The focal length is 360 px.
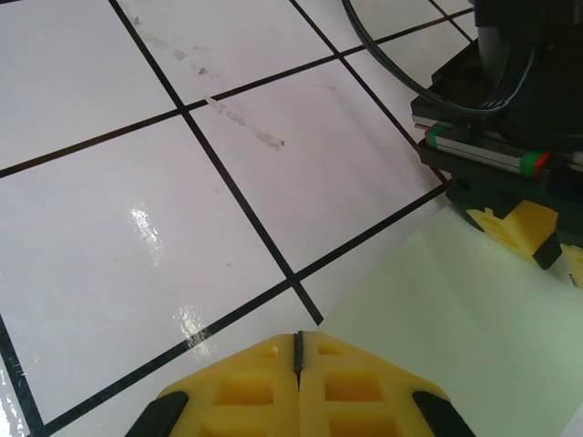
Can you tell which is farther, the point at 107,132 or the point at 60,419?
the point at 107,132

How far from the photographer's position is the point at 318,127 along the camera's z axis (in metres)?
0.188

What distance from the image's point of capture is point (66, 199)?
14.7cm

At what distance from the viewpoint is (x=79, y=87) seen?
17.1 centimetres

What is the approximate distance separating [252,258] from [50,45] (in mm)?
149

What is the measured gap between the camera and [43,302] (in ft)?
0.427

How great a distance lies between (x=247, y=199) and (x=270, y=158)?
25 millimetres

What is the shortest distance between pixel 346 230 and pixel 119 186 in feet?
0.335

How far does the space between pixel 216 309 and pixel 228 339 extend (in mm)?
12

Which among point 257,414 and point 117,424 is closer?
point 257,414

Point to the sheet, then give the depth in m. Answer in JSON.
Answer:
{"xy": [437, 310], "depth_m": 0.158}

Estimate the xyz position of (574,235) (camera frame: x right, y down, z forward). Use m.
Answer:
(0.084, 0.004, 0.105)

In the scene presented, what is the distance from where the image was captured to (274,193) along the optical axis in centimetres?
16.7

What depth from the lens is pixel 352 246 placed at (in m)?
0.163

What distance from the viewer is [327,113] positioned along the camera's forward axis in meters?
0.193

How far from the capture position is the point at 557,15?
3.11 inches

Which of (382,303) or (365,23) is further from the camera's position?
(365,23)

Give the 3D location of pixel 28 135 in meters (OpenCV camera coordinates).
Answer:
(-0.115, -0.038, 0.156)
